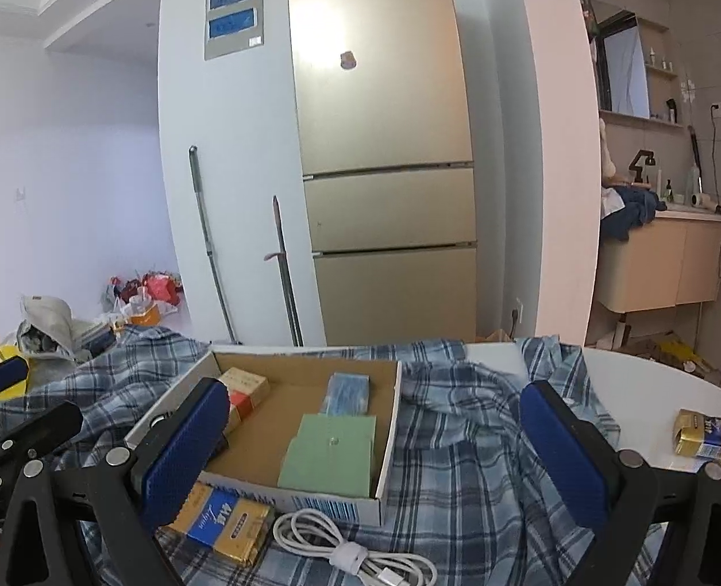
So how far away from us is the surface at (215,217) in this picture? Measure in feet.

5 feet

What's the range from the camera to the surface at (583,340)? Measure in feet.

4 feet

Taking depth into account, what's the distance between the surface at (124,205) and the surface at (340,465)? Measure in feet.

11 feet

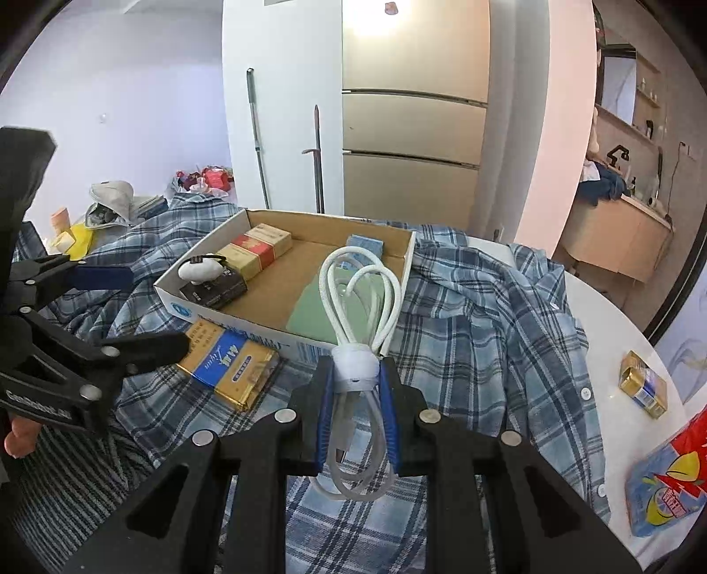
So how far away from us is the surface at (256,77) in this picture? Measure in feet.

4 feet

What's the range from the camera to the surface at (221,126)? Measure in feet.

9 feet

Taking depth into account, what's the distance between the surface at (256,77) and the surface at (471,427)? Measure in feet.

6 feet

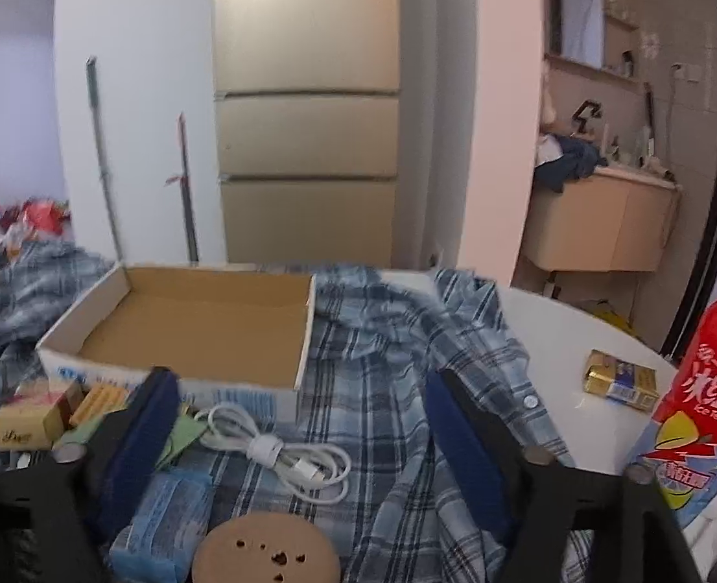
So how far away from us is the surface at (316,163) in this picture? Measure in feet.

4 feet

What's the range from the camera to the surface at (446,72)? Measure in feet.

4 feet

Taking depth into account, what's the distance between the surface at (513,238) and the surface at (176,50)? Measure in feet.

5 feet

